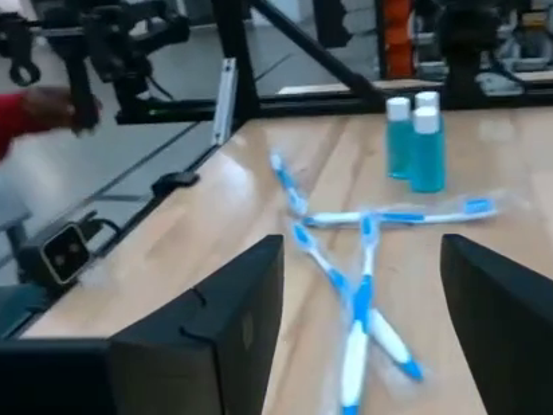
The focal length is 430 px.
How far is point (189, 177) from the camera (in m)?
0.558
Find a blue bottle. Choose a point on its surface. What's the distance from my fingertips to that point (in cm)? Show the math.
Where the fingertips would meet: at (362, 251), depth ≈ 10.9 cm
Blue bottle: at (400, 128), depth ≈ 46.6 cm
Forward = object depth − fingertip depth = 46.6 − 10.9 = 35.7 cm
Right of the fingertips ≈ 7.6 cm
Down from the fingertips ≈ -7.1 cm
Distance = √(forward² + right² + down²) = √(35.7² + 7.6² + (-7.1)²) = 37.2 cm
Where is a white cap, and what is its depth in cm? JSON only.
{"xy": [427, 118], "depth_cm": 42.8}
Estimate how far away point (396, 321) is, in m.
0.309
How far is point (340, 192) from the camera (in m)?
0.483
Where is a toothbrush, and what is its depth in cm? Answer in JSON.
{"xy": [381, 331], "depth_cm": 29.8}
